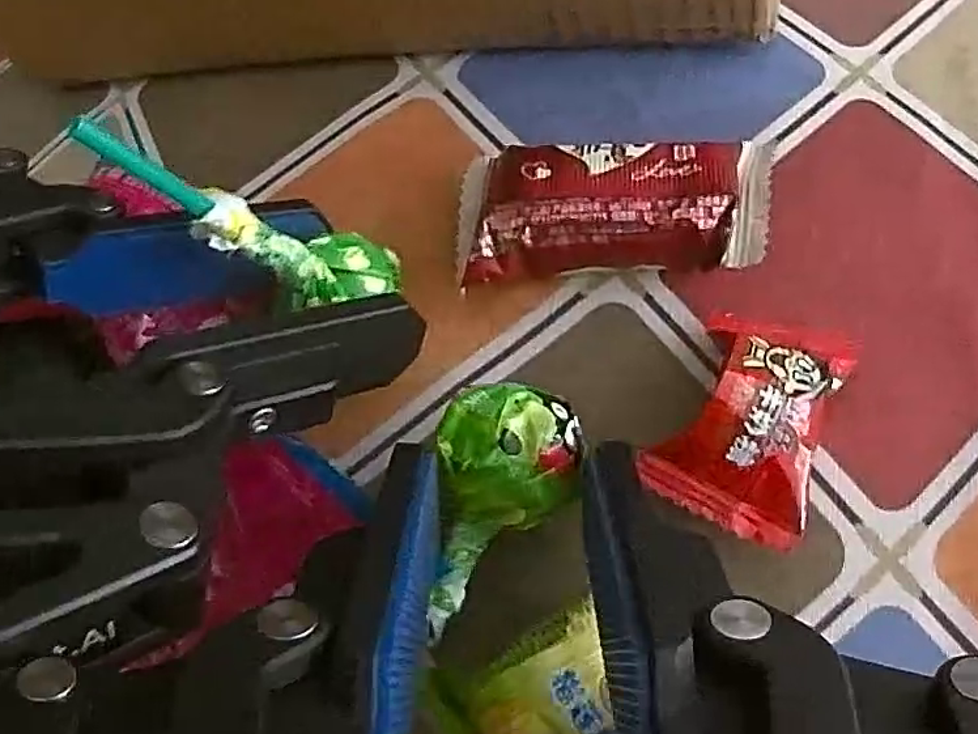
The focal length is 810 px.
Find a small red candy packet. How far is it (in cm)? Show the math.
Position in the image: (545, 213)
Opposite edges: (611, 145), (620, 269)
Size in pixels = sqrt((620 - 611)**2 + (269 - 145)**2) = 124 px
Real size ~ 2.3 cm
Distance from the camera = focal length * real size / size in pixels = 810 * 2.3 / 124 = 15.0 cm
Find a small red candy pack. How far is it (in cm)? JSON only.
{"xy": [734, 467], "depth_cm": 11.6}
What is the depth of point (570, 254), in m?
0.15
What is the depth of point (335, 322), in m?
0.13
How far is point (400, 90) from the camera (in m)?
0.20
